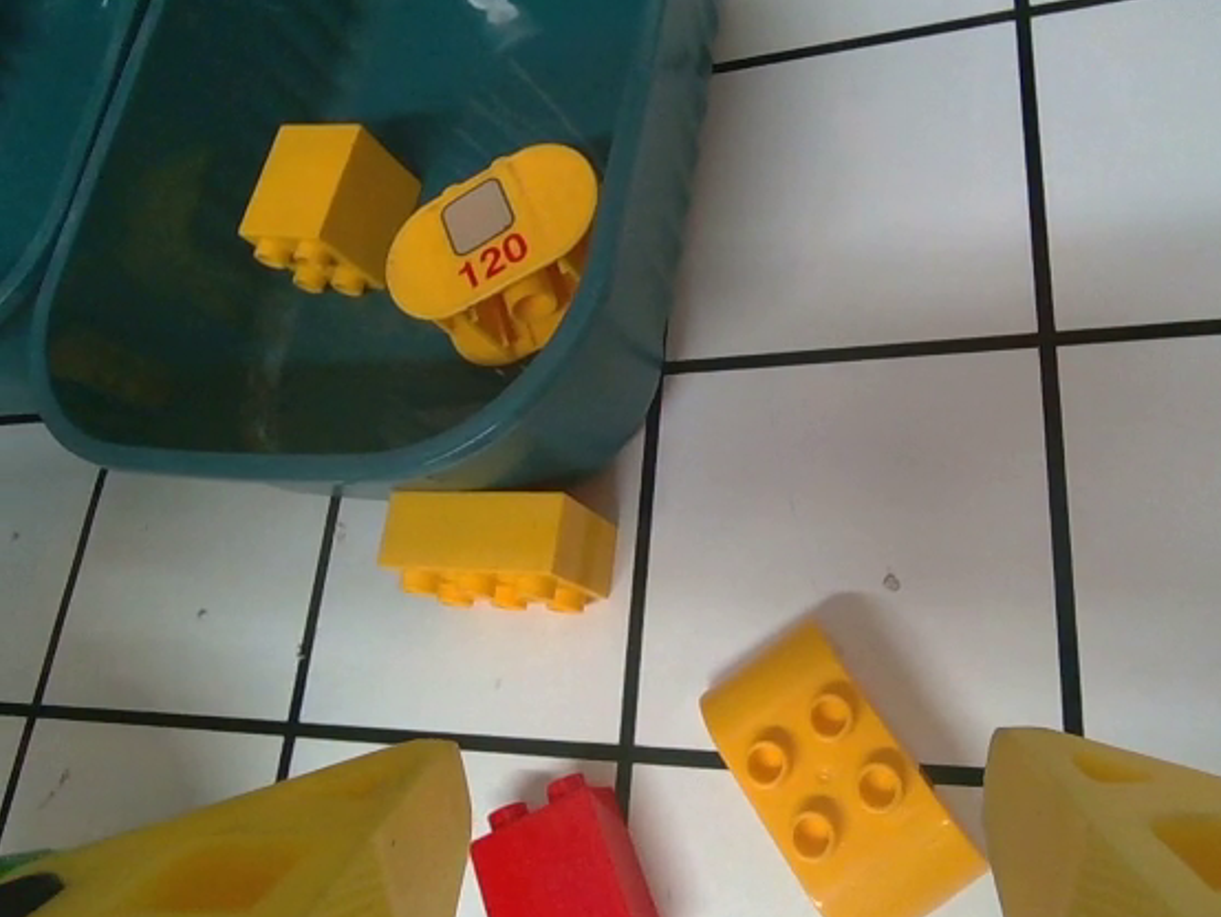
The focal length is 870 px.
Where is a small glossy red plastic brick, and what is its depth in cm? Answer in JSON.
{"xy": [567, 902], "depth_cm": 18.6}
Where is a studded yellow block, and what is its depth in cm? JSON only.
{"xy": [510, 549], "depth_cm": 19.9}
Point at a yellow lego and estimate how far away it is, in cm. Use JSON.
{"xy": [851, 814], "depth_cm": 17.1}
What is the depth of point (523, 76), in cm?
28.6
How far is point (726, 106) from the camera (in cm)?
26.0
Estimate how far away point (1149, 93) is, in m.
0.22
